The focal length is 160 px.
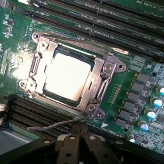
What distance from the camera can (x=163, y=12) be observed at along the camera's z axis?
14.9 centimetres

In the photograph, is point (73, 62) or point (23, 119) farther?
point (23, 119)

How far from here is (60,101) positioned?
173 millimetres

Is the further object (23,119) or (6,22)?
(23,119)

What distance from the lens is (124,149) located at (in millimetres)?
98

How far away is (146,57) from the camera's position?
15.6 centimetres

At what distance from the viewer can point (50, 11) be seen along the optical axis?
0.15 m

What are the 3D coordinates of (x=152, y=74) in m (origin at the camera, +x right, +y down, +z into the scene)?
(0.069, -0.007, 0.162)

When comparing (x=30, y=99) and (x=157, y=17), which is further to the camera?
(x=30, y=99)

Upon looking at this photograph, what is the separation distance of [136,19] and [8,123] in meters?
0.18

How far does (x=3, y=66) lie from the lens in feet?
0.57

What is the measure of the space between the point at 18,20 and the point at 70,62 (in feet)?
0.23

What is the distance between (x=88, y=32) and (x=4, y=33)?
93mm

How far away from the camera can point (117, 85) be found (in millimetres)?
167

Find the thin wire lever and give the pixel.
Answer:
(54, 125)

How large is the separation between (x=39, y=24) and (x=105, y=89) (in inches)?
3.77

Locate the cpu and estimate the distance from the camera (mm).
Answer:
(67, 76), 162 mm

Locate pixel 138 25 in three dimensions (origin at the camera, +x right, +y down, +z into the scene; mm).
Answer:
(51, -51, 151)

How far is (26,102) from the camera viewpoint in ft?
0.59
